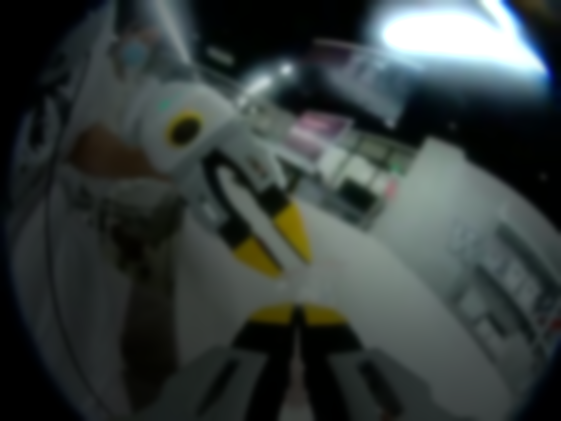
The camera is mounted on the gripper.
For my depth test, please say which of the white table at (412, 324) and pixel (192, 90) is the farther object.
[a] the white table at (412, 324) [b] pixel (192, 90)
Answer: a
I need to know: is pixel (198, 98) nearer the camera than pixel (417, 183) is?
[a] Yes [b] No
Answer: a
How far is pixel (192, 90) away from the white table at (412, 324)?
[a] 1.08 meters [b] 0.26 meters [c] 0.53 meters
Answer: c
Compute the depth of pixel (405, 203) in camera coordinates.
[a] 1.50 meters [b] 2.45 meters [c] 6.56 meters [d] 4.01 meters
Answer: b
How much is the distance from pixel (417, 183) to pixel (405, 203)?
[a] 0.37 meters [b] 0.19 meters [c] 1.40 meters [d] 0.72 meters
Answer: a
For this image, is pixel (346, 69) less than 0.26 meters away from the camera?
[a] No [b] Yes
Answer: a
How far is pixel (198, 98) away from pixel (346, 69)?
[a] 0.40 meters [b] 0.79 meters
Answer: b
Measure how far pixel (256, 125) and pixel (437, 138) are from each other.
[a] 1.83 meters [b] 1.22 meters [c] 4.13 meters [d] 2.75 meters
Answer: c
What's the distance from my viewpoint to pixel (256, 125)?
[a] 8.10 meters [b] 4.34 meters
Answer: b
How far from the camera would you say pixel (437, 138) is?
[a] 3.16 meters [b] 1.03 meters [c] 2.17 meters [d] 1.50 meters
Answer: c
